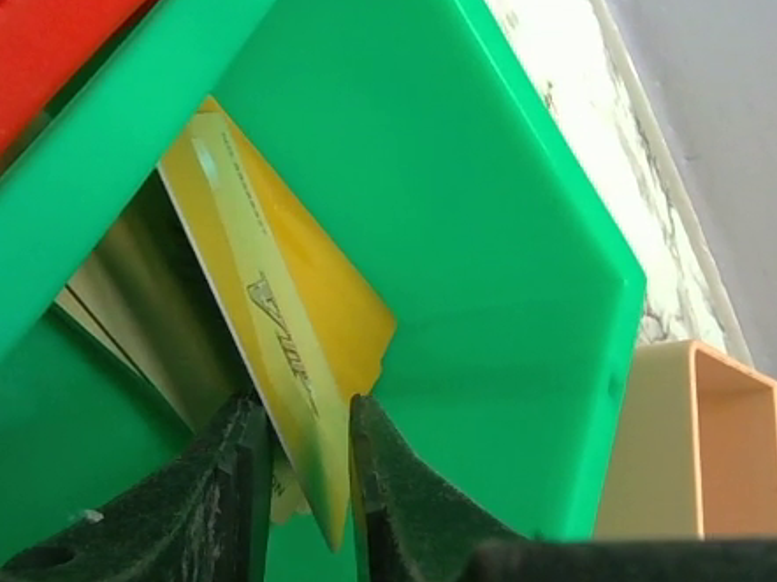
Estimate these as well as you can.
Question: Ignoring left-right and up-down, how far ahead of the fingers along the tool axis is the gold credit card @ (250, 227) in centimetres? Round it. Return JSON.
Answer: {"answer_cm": 3}

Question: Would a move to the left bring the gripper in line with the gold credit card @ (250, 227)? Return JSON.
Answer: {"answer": true}

